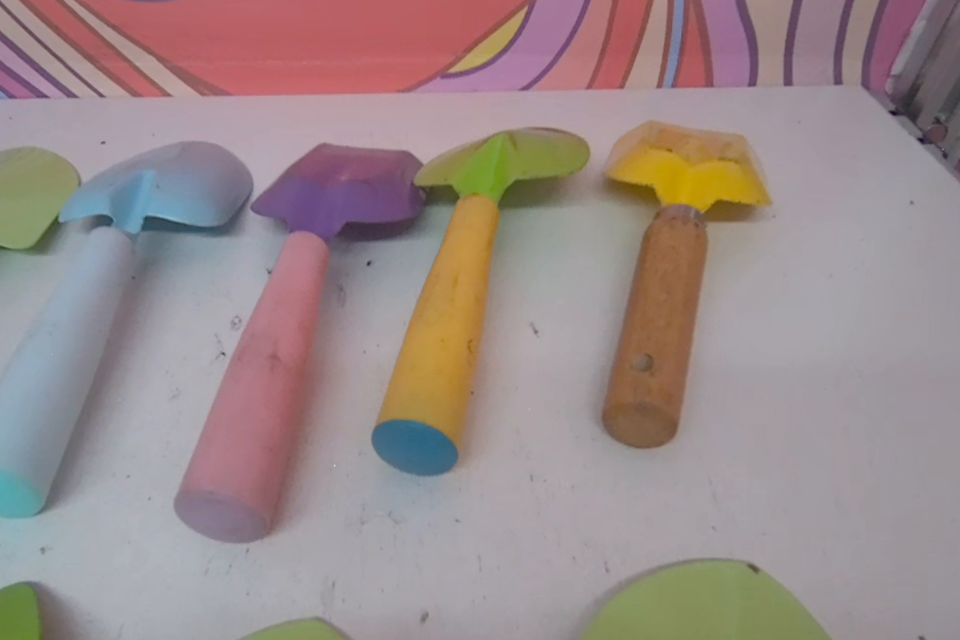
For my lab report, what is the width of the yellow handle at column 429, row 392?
That'd be about 0.8 inches.
